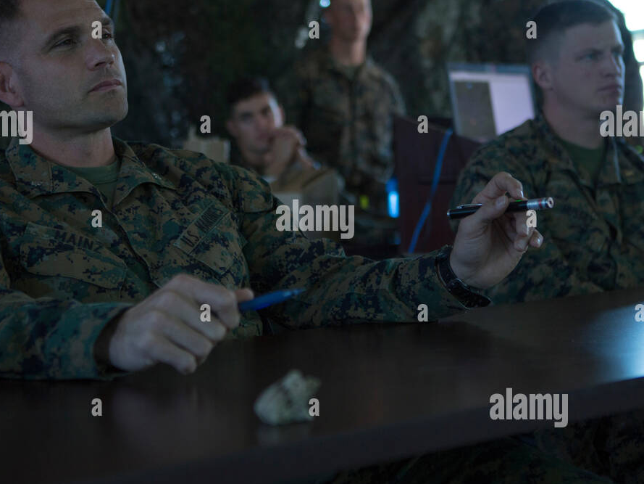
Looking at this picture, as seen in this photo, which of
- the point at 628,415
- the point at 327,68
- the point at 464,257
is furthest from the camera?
the point at 327,68

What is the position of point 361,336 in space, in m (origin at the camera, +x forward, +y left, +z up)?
(1.31, -0.05, -0.13)

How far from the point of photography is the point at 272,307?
1551 mm

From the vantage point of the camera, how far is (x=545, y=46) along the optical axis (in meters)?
2.50

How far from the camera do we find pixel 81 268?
4.60 ft

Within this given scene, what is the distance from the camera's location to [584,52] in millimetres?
2401

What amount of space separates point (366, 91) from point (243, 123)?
775mm

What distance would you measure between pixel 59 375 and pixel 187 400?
19 centimetres

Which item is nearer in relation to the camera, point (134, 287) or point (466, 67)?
point (134, 287)

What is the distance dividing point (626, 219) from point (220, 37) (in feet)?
13.3

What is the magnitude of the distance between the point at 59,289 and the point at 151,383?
41 centimetres

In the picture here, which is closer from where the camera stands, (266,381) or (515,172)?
(266,381)

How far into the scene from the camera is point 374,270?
1477 millimetres

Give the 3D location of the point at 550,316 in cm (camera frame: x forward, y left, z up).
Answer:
(144, -34, -11)

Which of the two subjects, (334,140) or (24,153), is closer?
(24,153)

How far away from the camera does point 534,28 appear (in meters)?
2.60

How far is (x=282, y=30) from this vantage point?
20.3 ft

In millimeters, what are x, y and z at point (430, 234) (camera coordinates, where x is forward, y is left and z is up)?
(3044, -344, 23)

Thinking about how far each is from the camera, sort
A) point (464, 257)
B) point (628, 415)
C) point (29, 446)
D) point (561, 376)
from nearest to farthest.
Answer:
point (29, 446) → point (561, 376) → point (464, 257) → point (628, 415)

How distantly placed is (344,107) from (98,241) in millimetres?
3356

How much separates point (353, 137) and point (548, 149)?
2.57m

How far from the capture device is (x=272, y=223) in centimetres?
164

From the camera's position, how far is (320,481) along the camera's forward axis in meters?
1.26
